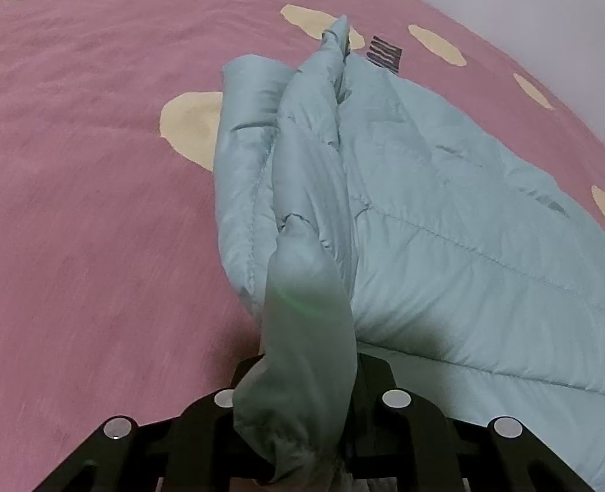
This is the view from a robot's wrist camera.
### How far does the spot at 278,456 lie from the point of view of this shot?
It's about 7.0 cm away.

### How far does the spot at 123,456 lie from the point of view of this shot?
It's about 5.8 cm away.

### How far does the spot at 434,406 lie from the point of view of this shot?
It's about 7.2 cm away.

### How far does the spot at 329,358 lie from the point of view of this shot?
It's about 7.7 cm away.

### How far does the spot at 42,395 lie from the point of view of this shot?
It's about 9.9 cm away.

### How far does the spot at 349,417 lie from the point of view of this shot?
It's about 7.7 cm away.

